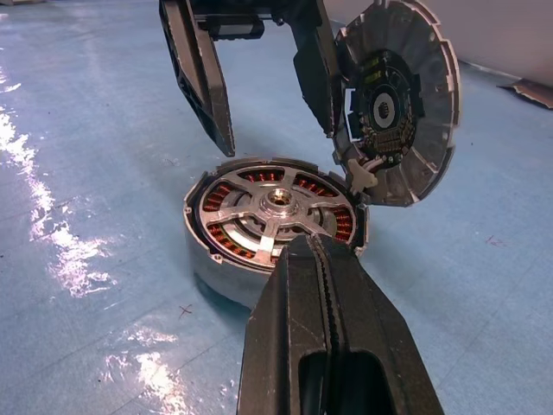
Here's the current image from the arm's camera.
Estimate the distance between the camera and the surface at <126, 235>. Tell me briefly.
Close to 0.205 m.

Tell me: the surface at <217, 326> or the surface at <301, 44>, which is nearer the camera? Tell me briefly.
Should be the surface at <217, 326>.

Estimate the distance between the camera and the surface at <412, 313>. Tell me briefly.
Maybe 0.177 m.

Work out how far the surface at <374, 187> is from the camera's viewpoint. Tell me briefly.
Close to 0.171 m.

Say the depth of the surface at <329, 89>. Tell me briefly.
Looks like 0.178 m.

